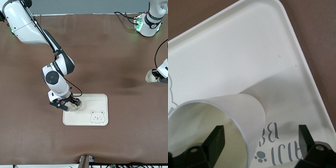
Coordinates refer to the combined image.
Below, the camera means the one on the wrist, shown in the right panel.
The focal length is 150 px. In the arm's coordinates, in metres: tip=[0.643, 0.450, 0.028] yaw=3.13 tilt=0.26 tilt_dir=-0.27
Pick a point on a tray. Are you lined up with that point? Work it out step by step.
Tray: at (243, 49)
Where the gripper would land: (261, 129)
Gap right in the image ≈ -0.029 m
Gap up in the image ≈ 0.089 m
Image right, in the arm's axes = (cos(yaw), sin(yaw)) = (cos(3.13), sin(3.13)) = (-1.000, 0.012)
Image up, in the arm's axes = (-sin(yaw), cos(yaw)) = (-0.012, -1.000)
Move = gap right × image right + gap up × image up = -0.029 × (-1.000, 0.012) + 0.089 × (-0.012, -1.000) = (0.028, -0.089) m
Target = tip + move = (0.643, 0.450) + (0.028, -0.089) = (0.671, 0.361) m
Length of the move = √(0.028² + (-0.089)²) = 0.093 m
Lined up (within 0.02 m)? 0.093 ≥ 0.02, so no
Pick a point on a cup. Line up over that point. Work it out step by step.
Cup: at (222, 116)
Where the gripper would land: (261, 129)
Gap right in the image ≈ -0.051 m
Gap up in the image ≈ 0.006 m
Image right, in the arm's axes = (cos(yaw), sin(yaw)) = (cos(3.13), sin(3.13)) = (-1.000, 0.012)
Image up, in the arm's axes = (-sin(yaw), cos(yaw)) = (-0.012, -1.000)
Move = gap right × image right + gap up × image up = -0.051 × (-1.000, 0.012) + 0.006 × (-0.012, -1.000) = (0.051, -0.007) m
Target = tip + move = (0.643, 0.450) + (0.051, -0.007) = (0.694, 0.443) m
Length of the move = √(0.051² + (-0.007)²) = 0.051 m
Lined up before the move (within 0.02 m)? 0.051 ≥ 0.02, so no
